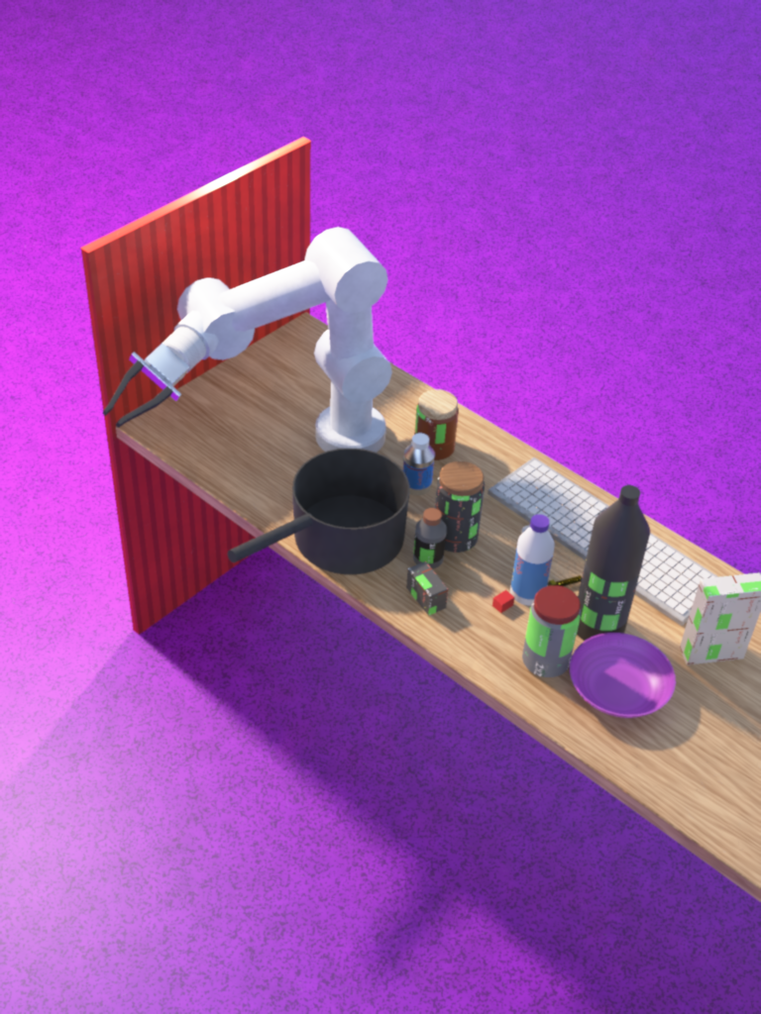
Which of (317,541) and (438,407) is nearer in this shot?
(317,541)

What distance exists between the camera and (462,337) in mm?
3787

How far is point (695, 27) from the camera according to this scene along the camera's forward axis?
526.2 cm

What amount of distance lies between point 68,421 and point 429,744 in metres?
1.333

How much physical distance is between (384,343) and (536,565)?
1664 millimetres

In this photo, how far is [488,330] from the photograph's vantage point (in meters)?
3.815

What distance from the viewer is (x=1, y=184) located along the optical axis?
4.253 meters

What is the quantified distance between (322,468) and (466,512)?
0.276m

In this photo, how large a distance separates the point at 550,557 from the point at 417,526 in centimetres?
23.4

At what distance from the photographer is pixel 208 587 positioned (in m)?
3.080

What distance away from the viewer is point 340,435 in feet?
8.227

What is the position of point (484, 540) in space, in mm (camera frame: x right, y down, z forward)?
(183, 59, 2377)

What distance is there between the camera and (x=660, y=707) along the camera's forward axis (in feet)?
6.826

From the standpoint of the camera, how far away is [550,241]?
4151mm

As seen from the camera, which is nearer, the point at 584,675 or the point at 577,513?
the point at 584,675

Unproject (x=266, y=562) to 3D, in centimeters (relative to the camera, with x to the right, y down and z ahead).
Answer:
(-26.7, 13.1, 314.2)

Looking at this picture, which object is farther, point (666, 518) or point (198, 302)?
point (666, 518)
